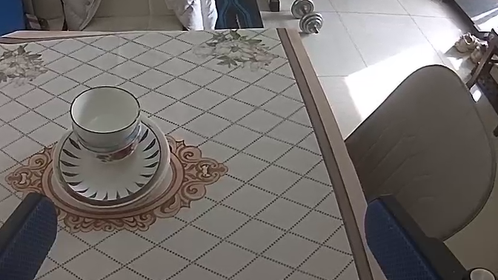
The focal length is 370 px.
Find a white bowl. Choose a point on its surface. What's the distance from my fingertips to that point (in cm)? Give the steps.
Where the fingertips would meet: at (212, 193), depth ≈ 12.9 cm
White bowl: at (106, 114), depth ≈ 58.8 cm
Forward = object depth − fingertip depth = 58.8 − 12.9 = 45.9 cm
Right of the fingertips ≈ -16.7 cm
Down from the fingertips ≈ 0.2 cm
Straight-line distance = √(forward² + right² + down²) = √(45.9² + (-16.7)² + 0.2²) = 48.8 cm
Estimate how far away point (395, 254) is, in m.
0.093
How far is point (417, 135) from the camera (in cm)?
73.2
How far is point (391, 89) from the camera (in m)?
1.827
